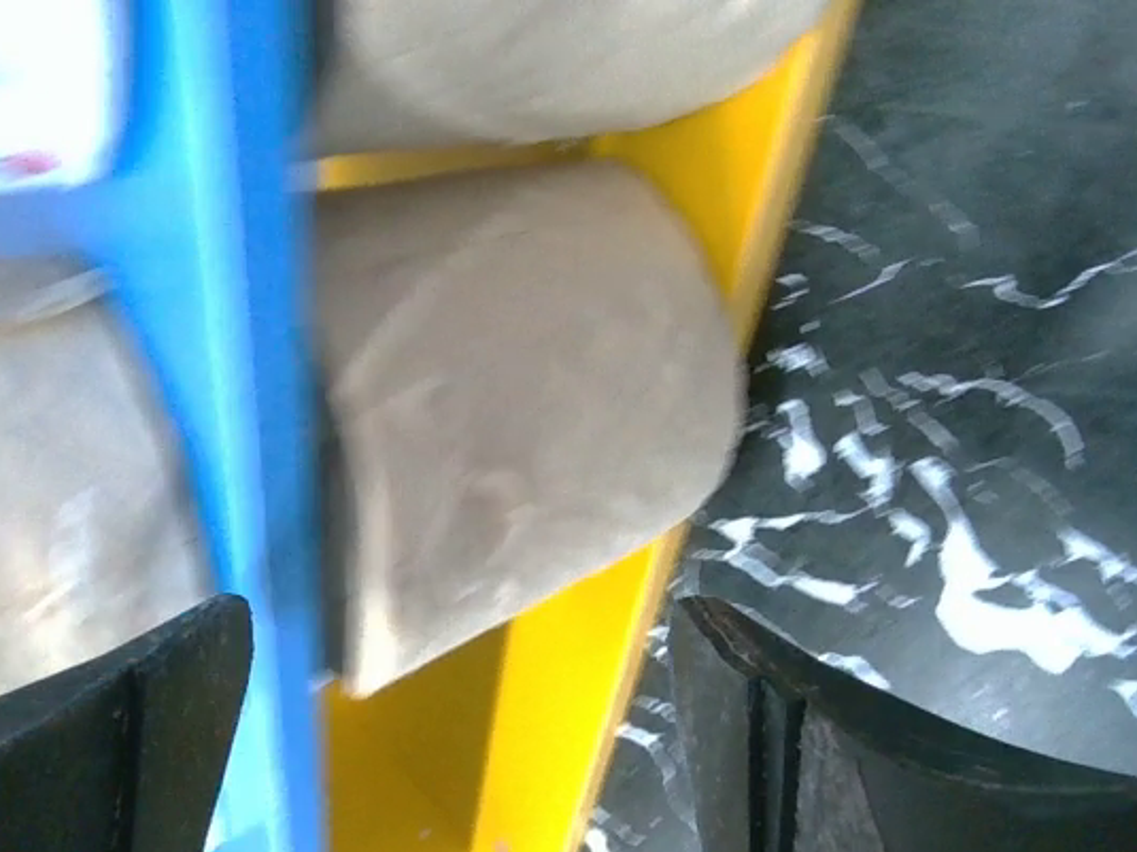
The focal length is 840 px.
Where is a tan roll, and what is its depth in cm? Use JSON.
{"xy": [534, 370], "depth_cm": 17.4}
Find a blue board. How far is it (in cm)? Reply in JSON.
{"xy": [198, 232], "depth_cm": 12.0}
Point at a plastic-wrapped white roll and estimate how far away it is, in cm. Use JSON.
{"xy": [426, 73], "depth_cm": 12.7}
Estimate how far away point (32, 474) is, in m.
0.141
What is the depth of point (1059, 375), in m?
0.169
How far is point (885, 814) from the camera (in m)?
0.073
